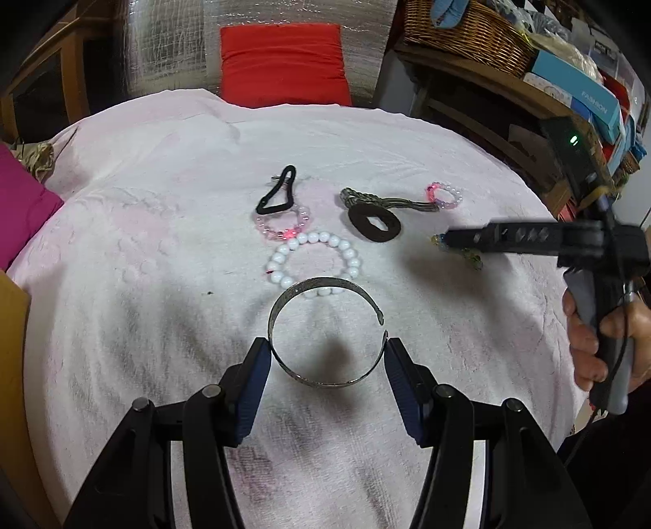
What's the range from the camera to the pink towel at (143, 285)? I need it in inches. 6.5 inches
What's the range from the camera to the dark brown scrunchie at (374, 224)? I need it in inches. 9.0 inches
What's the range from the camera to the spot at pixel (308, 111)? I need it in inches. 17.8 inches
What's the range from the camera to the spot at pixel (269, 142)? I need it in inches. 12.9 inches
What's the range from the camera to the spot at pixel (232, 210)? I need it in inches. 8.8 inches
